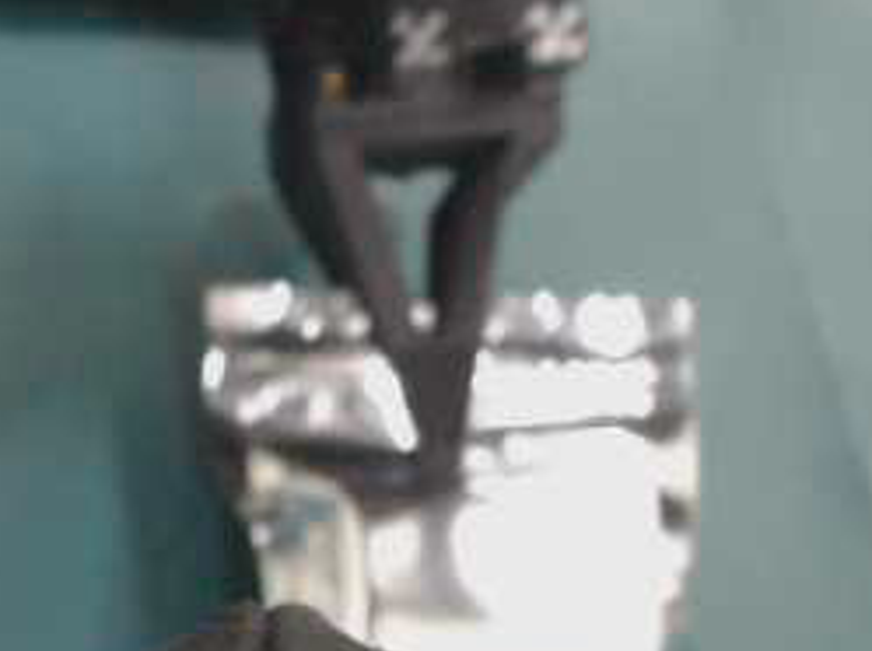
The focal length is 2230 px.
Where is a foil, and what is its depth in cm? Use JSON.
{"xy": [523, 579], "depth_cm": 50.7}
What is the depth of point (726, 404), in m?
0.571
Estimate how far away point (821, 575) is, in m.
0.529
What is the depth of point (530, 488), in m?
0.524
